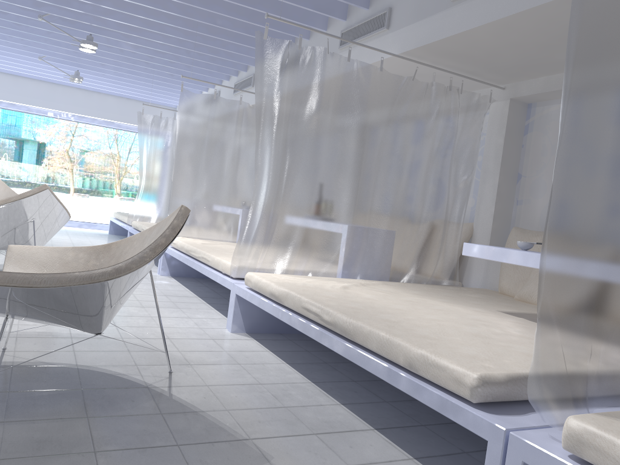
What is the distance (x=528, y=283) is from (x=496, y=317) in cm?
107

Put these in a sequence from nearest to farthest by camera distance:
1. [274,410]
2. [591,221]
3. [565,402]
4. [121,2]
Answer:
1. [565,402]
2. [591,221]
3. [274,410]
4. [121,2]

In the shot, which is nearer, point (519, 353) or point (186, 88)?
point (519, 353)

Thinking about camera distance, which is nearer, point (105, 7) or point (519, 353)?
point (519, 353)

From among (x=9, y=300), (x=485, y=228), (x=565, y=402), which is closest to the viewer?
(x=565, y=402)

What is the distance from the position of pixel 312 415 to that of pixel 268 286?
0.90m

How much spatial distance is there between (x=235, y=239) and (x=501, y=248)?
3.53 meters

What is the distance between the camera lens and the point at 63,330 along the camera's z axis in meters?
2.88

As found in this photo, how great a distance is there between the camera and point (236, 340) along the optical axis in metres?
3.15

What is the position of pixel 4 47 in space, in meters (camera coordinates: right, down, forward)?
(-4.17, -2.53, 7.33)

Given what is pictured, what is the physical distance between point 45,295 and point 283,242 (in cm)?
182

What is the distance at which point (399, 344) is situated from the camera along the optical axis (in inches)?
73.1

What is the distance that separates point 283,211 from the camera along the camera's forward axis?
3.49 metres

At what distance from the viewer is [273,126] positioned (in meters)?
3.35

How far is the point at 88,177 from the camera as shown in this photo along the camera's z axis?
1124cm

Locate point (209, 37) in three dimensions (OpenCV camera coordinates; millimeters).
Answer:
(-1080, -2104, 5785)

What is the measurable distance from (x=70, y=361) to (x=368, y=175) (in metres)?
2.23

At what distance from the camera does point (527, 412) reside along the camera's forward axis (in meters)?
1.57

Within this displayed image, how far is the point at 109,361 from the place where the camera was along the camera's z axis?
2465 mm

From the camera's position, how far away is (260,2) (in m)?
4.56

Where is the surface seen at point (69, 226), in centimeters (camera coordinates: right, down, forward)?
(-432, -11, 966)

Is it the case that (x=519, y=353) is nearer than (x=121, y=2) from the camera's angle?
Yes

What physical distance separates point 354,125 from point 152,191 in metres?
4.52
